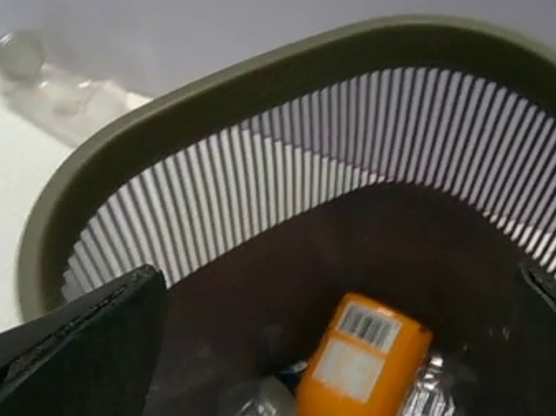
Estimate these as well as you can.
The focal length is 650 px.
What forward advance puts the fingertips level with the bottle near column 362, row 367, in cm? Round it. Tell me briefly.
Roughly 9 cm.
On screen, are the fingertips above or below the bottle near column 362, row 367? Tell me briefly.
In the image, the fingertips are above the bottle near column 362, row 367.
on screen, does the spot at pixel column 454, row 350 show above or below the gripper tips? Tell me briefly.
The spot at pixel column 454, row 350 appears below the gripper tips in the image.
